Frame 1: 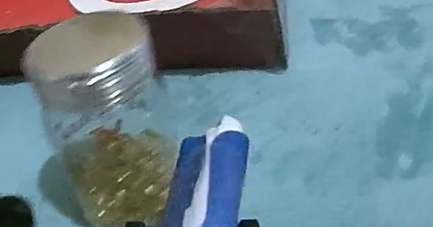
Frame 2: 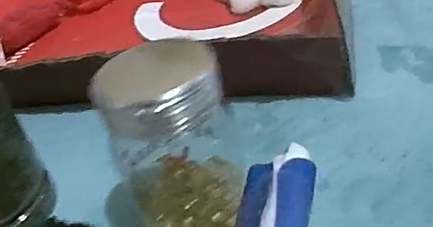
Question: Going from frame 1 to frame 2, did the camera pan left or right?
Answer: left

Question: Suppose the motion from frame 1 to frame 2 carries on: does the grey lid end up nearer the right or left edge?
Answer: right

